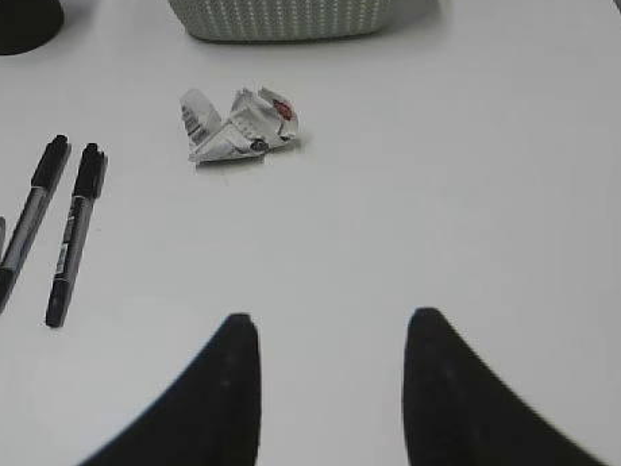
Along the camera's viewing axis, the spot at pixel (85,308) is 38.3 cm out.
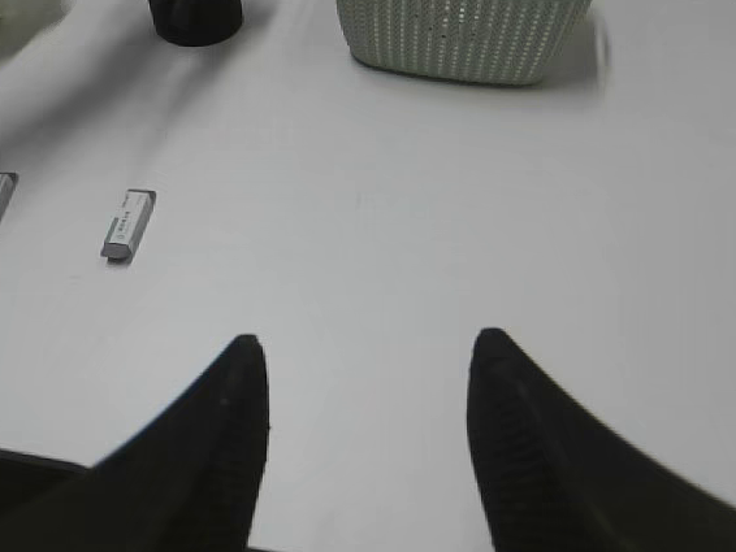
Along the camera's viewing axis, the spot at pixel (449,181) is 44.6 cm out.
